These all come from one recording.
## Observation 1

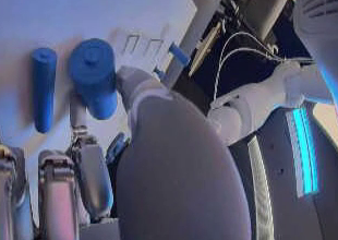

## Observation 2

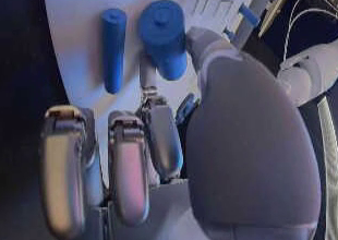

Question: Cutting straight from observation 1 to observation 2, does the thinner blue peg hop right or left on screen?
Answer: right

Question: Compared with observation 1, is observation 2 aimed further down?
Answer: yes

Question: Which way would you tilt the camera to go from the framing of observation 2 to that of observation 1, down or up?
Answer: up

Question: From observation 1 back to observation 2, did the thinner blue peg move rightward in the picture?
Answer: yes

